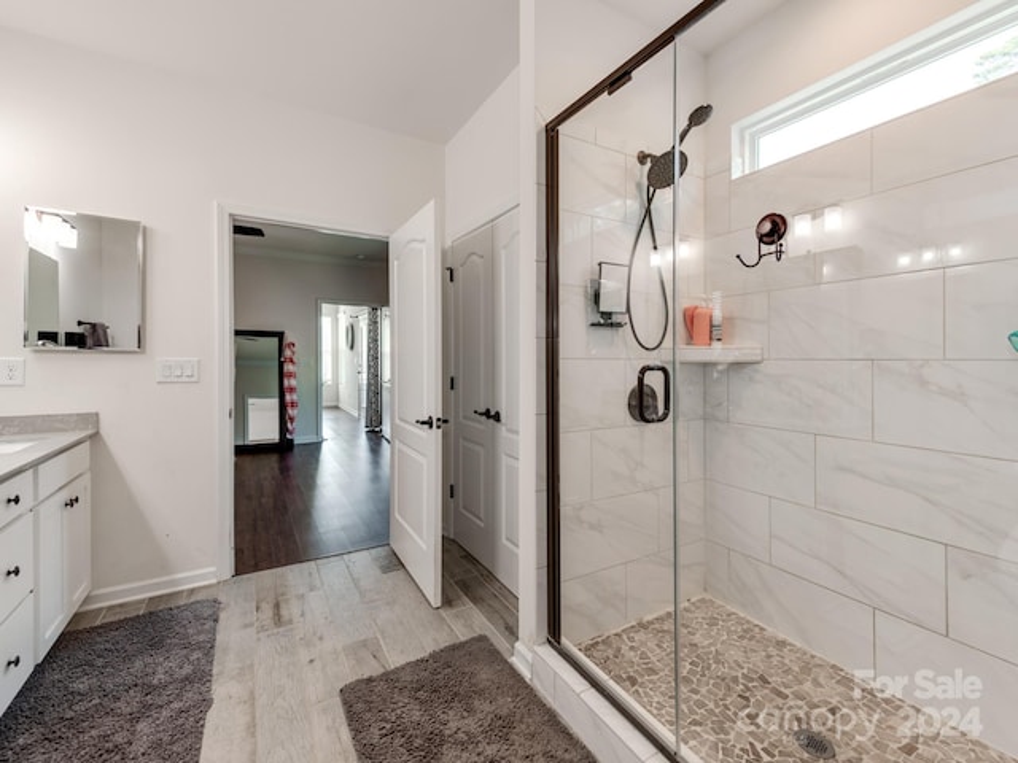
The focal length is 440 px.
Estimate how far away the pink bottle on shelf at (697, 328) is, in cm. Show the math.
Edges: (697, 305), (697, 345)
Physical span ≈ 18.7 cm
Span in the image = 345 - 305 = 40 px
Depth = focal length × physical span / span in the image = 440 × 18.7 / 40 = 205.7 cm
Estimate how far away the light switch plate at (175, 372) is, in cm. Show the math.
Edges: (156, 370), (199, 370)
Physical span ≈ 22.8 cm
Span in the image = 199 - 156 = 43 px
Depth = focal length × physical span / span in the image = 440 × 22.8 / 43 = 233.3 cm
